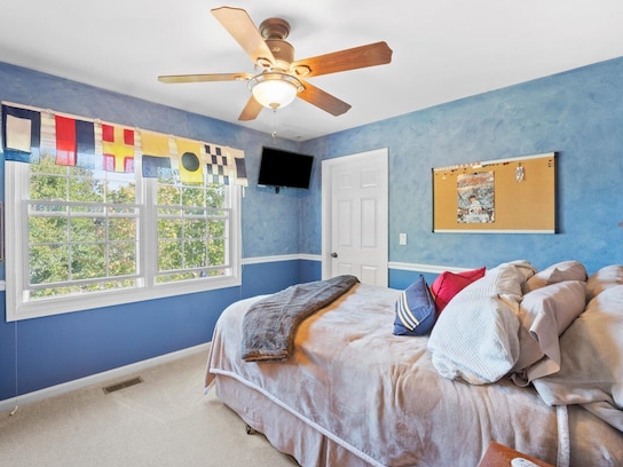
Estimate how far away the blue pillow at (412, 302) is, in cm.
167.9
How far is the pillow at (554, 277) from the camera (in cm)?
162.6
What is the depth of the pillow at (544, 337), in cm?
112.6
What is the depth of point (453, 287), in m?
1.764
